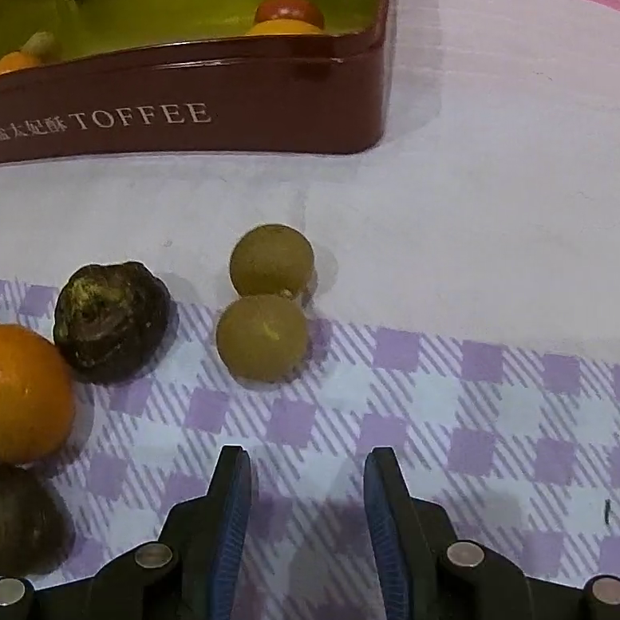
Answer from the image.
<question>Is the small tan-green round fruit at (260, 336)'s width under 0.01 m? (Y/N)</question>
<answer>N</answer>
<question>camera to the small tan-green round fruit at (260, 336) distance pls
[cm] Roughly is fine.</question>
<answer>about 13 cm</answer>
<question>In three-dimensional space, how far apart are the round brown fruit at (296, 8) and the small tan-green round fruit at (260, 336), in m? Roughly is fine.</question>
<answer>about 0.15 m</answer>
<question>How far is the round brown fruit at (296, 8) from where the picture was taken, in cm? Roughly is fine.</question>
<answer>about 18 cm</answer>
